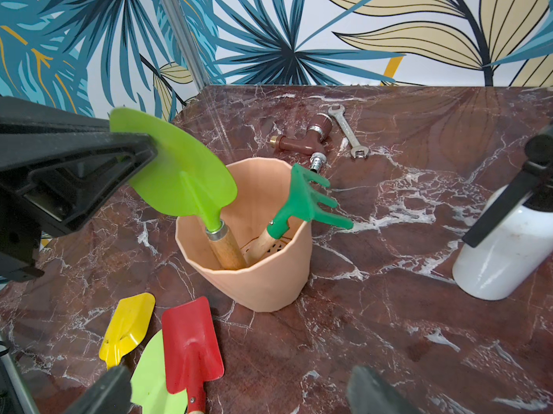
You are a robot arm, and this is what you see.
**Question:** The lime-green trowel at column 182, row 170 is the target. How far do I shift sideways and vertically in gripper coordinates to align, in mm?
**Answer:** Left: 39 millimetres, then up: 42 millimetres.

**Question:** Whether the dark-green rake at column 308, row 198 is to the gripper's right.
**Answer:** Yes.

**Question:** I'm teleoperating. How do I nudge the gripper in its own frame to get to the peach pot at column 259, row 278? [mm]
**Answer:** Right: 17 millimetres, then down: 54 millimetres, then forward: 129 millimetres.

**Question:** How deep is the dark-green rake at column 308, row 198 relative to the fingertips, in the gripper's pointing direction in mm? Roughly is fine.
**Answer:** 152 millimetres.

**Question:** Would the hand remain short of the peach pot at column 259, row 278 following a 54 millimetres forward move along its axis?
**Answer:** Yes.

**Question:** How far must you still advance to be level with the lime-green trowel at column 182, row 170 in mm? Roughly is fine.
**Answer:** 112 millimetres.

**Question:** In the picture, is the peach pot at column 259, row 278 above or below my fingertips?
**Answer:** Above.

